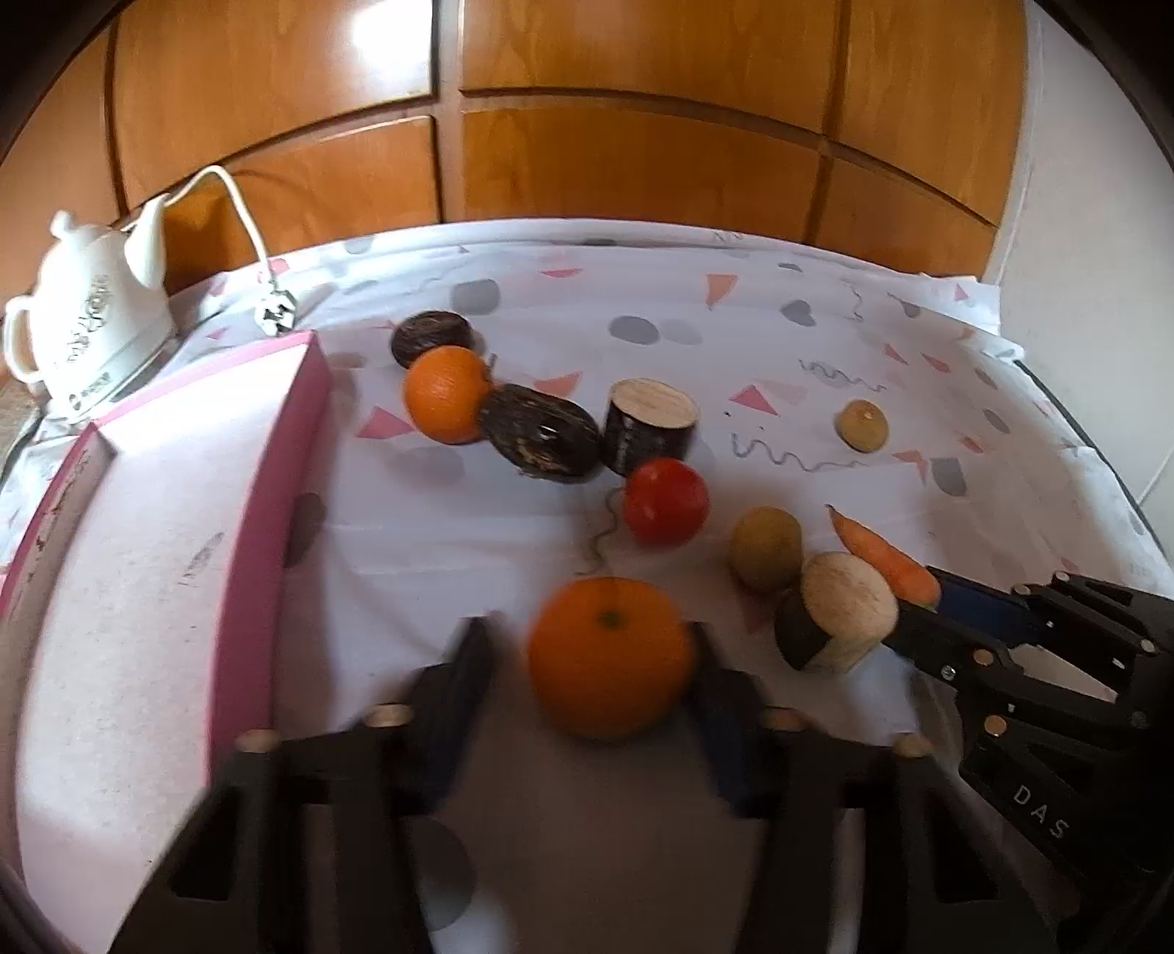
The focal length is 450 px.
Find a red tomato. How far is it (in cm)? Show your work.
Location: (666, 498)
Endpoints: (666, 458), (666, 545)
Apparent size = 545 - 458 = 87 px
Actual size ~ 2.8 cm
Depth = focal length * actual size / apparent size = 450 * 2.8 / 87 = 14.5 cm
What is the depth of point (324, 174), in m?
0.274
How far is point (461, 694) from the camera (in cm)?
8.7
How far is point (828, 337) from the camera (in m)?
0.282
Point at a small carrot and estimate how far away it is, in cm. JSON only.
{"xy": [907, 577], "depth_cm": 12.8}
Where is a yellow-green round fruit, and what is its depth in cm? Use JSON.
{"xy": [768, 538], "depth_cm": 13.2}
